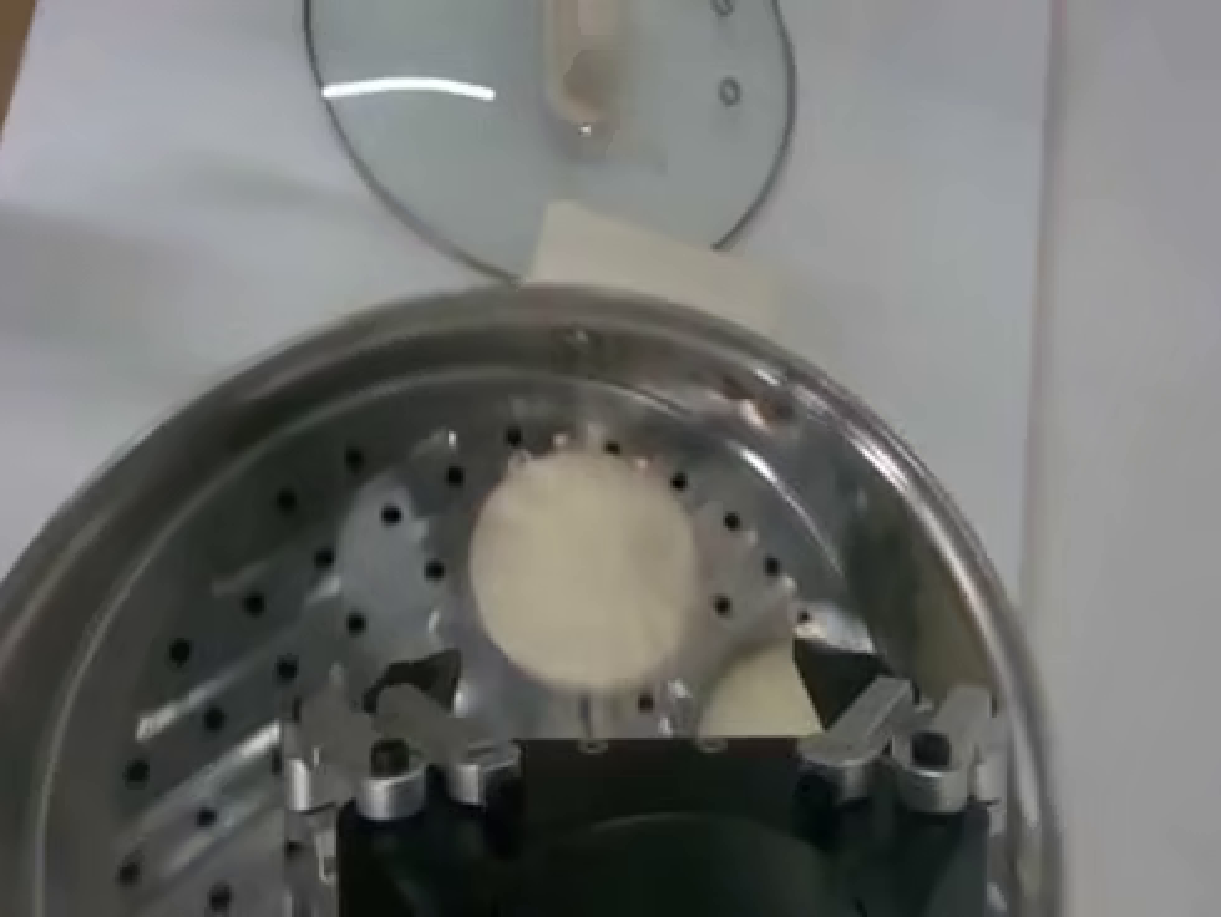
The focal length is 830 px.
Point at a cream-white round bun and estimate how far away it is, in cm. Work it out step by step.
Location: (591, 621)
Edges: (584, 452), (584, 688)
Size in pixels = 688 − 452 = 236 px
True size ≈ 7.8 cm
Depth = focal length × true size ÷ size in pixels = 830 × 7.8 ÷ 236 = 27.4 cm
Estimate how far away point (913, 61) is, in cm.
51.9
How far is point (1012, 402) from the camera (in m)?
0.507
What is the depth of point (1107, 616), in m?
0.475
